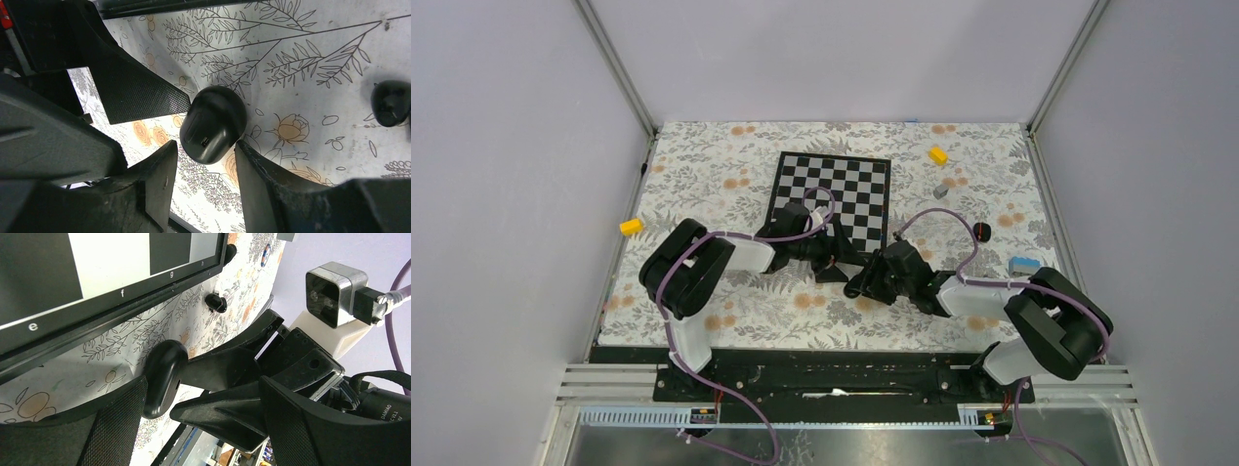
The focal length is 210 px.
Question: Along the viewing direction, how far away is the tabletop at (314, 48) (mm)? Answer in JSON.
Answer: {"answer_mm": 98}

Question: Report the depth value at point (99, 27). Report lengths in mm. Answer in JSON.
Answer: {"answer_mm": 160}

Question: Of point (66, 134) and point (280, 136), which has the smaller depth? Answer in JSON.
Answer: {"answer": "point (66, 134)"}

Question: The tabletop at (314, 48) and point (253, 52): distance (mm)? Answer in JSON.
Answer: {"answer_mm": 33}

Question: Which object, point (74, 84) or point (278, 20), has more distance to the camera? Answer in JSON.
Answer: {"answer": "point (74, 84)"}

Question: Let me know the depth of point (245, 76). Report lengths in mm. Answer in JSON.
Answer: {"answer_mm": 129}

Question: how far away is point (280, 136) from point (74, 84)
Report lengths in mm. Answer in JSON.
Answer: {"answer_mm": 365}

